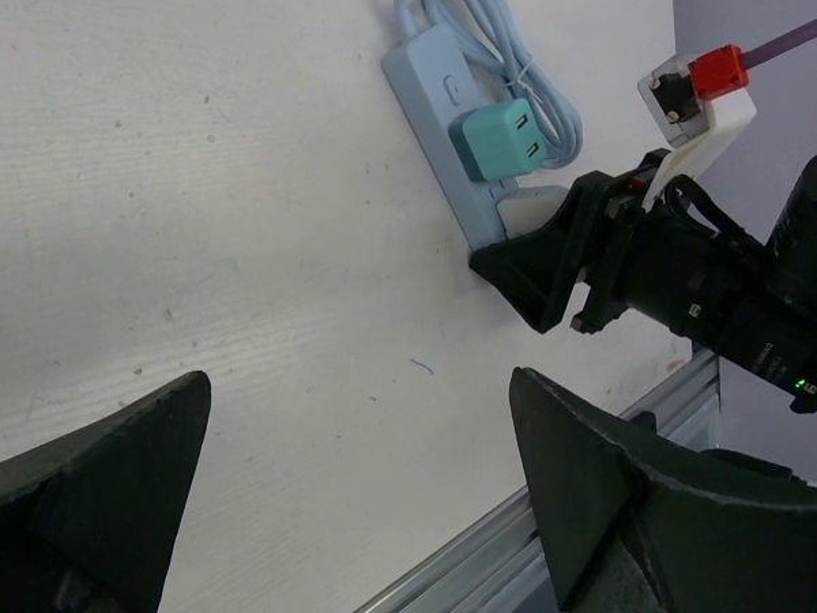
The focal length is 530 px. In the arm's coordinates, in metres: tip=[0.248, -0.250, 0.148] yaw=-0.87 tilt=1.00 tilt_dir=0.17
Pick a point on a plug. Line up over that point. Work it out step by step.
Plug: at (497, 139)
Where the gripper would land: (192, 333)
Offset right in the image: about 0.152 m
Offset up in the image: about 0.106 m
Image right, in the arm's axes = (cos(yaw), sin(yaw)) = (cos(-0.87), sin(-0.87)) = (0.645, -0.764)
Image up, in the arm's axes = (-sin(yaw), cos(yaw)) = (0.764, 0.645)
Move = offset right * image right + offset up * image up = 0.152 * (0.645, -0.764) + 0.106 * (0.764, 0.645) = (0.179, -0.048) m
New position = tip + move = (0.248, -0.250) + (0.179, -0.048) = (0.427, -0.298) m
Distance to move = sqrt(0.179^2 + (-0.048)^2) = 0.185 m
Lined up already (within 0.02 m)? 0.185 >= 0.02, so no
